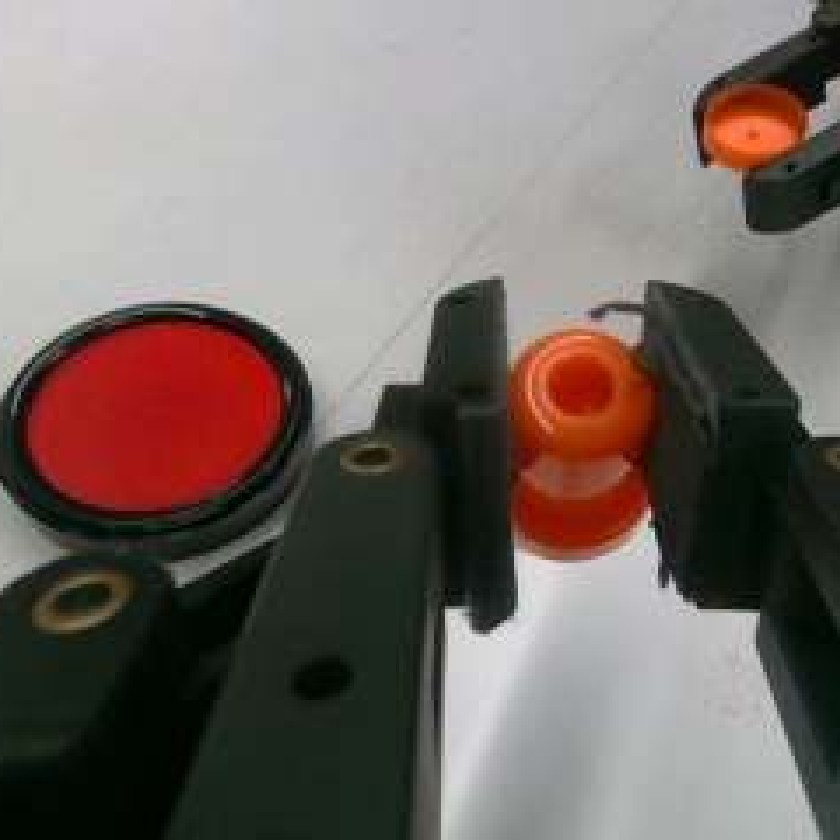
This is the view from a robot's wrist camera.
[request] Jaw opening for the cap?
(A) 48 millimetres (B) 29 millimetres
[reply] B
[request] Say the depth of the orange stamp.
(A) 97 millimetres (B) 63 millimetres
[reply] A
[request] How far off is the cap from whoever took this picture?
(A) 58 millimetres (B) 389 millimetres (C) 206 millimetres (D) 109 millimetres
[reply] C
